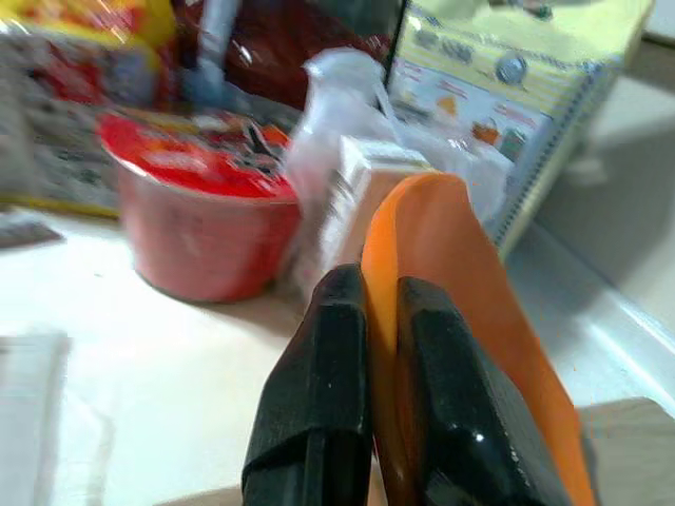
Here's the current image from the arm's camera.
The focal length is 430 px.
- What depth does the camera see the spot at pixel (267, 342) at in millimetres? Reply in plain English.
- Along the camera's viewing axis, the spot at pixel (267, 342) is 244 mm out.
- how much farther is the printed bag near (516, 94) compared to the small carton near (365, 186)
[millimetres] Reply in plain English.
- The difference in camera distance, the printed bag near (516, 94) minus the small carton near (365, 186), is 63 mm.
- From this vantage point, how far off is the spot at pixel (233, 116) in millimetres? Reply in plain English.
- Measured from the camera, the spot at pixel (233, 116) is 284 mm away.
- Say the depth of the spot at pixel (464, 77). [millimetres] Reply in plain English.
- The camera sees the spot at pixel (464, 77) at a depth of 272 mm.
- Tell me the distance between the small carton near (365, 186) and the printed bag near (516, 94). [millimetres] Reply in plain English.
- Taking depth into account, the small carton near (365, 186) and the printed bag near (516, 94) are 132 mm apart.
